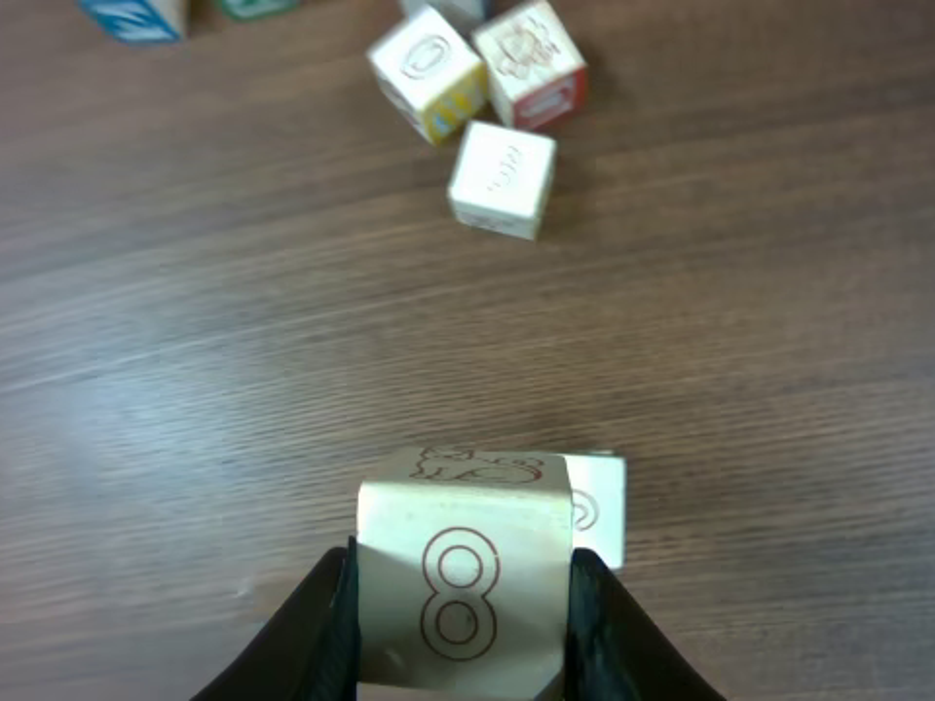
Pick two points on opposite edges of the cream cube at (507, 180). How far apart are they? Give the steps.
Physical size ≈ 3.3 cm
Edges: (456, 168), (548, 191)
Apparent size = √((548 - 456)² + (191 - 168)²) = 95 px
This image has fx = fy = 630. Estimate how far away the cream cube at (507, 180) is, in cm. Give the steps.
Depth = focal length × physical size / apparent size = 630 × 3.3 / 95 = 21.9 cm
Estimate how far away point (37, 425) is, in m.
0.260
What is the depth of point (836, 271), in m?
0.233
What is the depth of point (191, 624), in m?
0.240
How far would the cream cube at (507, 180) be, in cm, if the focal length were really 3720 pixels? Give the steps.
Depth = focal length × physical size / apparent size = 3720 × 3.3 / 95 = 129.2 cm
